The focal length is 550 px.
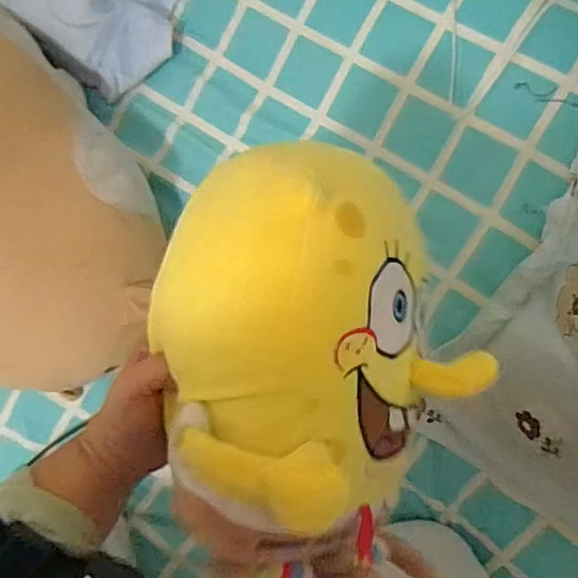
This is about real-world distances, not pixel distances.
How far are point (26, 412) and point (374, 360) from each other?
0.60m

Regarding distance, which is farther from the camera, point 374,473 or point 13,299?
point 13,299

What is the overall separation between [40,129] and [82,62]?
0.362 feet

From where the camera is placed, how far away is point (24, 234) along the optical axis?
590 mm

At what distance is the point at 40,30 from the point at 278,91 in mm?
284

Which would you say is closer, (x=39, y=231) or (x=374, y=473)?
(x=374, y=473)

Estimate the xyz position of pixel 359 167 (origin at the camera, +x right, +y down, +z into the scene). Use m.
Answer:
(0.049, -0.084, 0.362)

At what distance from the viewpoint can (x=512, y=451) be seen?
54.4 centimetres

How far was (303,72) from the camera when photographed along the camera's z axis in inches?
24.89

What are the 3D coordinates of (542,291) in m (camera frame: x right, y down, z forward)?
(0.226, 0.000, 0.467)

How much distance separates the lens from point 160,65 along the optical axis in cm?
66.9

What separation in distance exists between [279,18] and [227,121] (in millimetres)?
135

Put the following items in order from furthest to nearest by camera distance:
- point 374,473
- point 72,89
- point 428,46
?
point 72,89
point 428,46
point 374,473

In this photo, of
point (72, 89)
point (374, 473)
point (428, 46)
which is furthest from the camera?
point (72, 89)

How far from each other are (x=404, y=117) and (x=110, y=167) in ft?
1.08

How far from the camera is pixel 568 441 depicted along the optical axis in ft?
1.50

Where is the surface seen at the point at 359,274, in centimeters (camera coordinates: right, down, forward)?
(4.1, -1.0, 30.5)

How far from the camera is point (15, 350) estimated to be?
63.7 centimetres

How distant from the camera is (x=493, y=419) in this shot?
53.7 centimetres

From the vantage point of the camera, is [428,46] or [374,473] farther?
[428,46]

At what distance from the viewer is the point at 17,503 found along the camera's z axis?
36.1cm

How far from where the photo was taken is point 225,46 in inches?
25.78

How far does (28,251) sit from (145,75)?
25.2 cm
